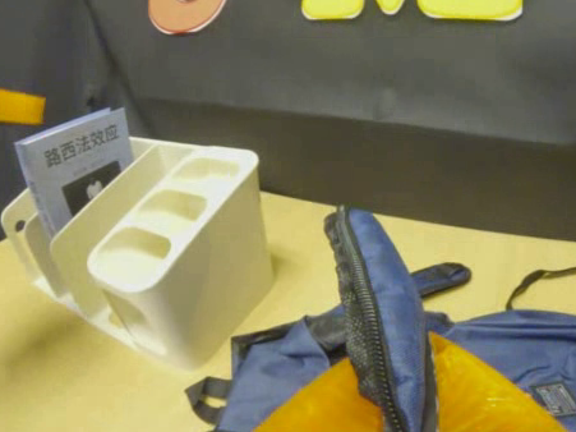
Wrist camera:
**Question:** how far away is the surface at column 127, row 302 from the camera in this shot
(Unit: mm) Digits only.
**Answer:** 370

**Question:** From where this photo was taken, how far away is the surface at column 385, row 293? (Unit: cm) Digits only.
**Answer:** 12.6

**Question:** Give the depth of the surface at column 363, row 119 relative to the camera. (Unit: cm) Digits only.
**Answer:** 61.8

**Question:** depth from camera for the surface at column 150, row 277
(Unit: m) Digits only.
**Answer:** 0.358

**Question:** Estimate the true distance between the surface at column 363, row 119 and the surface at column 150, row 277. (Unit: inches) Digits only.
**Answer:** 16.9

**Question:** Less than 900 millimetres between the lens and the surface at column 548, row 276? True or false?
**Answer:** True

